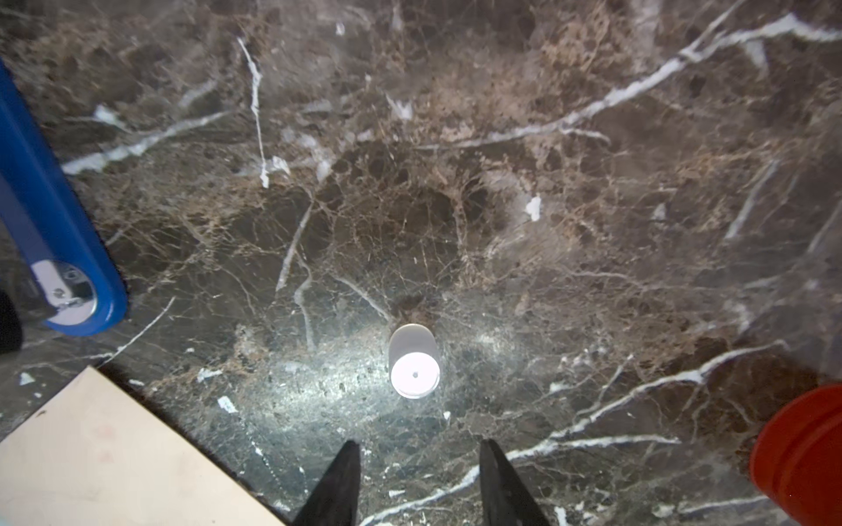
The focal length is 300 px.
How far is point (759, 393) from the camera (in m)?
0.188
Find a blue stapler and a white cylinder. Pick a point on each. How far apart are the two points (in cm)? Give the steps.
Blue stapler: at (71, 253), depth ≈ 12.6 cm
White cylinder: at (413, 351), depth ≈ 13.6 cm
Offset in the image plane ≈ 15.2 cm
Depth offset = 13.6 - 12.6 = 1.0 cm
Total distance = sqrt(offset in the image plane^2 + depth offset^2) = sqrt(15.2^2 + 1.0^2) = 15.2 cm
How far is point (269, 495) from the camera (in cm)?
17.6
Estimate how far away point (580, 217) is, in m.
0.150
